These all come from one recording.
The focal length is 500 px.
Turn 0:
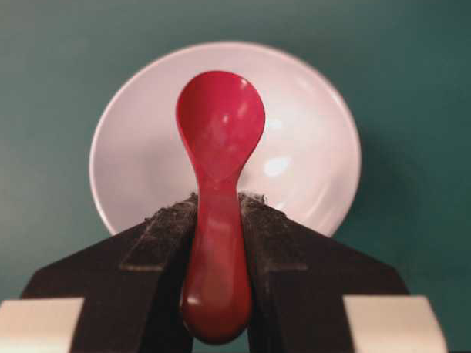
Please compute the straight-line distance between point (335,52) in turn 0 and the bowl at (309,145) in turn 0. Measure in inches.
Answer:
4.4 in
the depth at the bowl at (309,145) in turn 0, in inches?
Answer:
12.7 in
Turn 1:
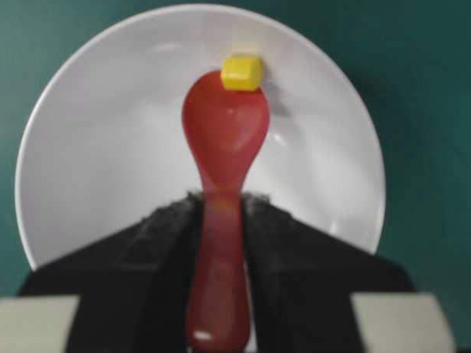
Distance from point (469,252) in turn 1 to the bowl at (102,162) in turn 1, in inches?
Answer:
7.6 in
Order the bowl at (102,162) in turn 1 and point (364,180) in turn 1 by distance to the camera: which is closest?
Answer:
Point (364,180) in turn 1
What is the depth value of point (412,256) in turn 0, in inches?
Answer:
12.9 in
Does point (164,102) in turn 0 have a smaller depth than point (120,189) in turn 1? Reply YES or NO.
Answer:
NO
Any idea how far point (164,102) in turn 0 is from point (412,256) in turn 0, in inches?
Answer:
7.6 in
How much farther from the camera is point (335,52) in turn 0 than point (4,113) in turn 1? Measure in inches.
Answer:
4.6 in
